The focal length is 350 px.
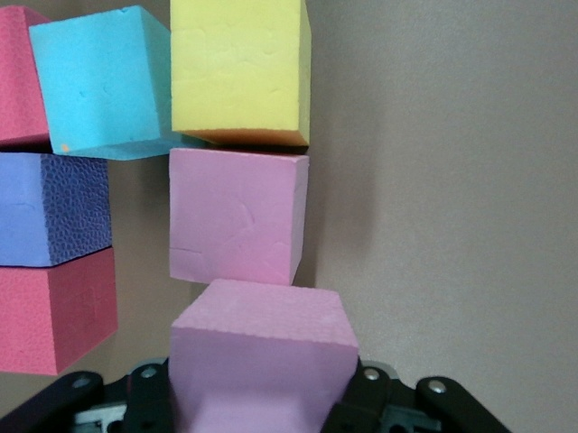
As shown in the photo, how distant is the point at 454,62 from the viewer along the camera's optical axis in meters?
0.196

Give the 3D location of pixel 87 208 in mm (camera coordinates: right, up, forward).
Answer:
(-123, 7, 209)

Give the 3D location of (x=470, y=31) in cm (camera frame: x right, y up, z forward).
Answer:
(9.9, 10.5, 19.2)

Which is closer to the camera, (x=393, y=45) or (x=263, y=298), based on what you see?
(x=263, y=298)

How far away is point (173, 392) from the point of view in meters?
0.110

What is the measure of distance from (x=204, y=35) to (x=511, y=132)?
0.561 ft

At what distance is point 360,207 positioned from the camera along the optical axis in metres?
0.213

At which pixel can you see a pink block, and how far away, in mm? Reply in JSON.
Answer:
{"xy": [261, 356], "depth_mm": 108}

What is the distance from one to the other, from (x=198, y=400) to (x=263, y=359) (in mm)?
25

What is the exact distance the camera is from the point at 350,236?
21.5 cm

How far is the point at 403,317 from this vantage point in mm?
217

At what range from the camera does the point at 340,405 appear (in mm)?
91

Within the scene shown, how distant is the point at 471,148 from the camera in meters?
0.200

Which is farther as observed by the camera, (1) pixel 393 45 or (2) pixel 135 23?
(1) pixel 393 45

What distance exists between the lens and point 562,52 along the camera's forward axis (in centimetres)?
18.8

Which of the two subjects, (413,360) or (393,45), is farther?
(413,360)

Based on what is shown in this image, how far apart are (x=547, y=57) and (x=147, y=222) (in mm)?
255

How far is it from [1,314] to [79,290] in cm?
3.6
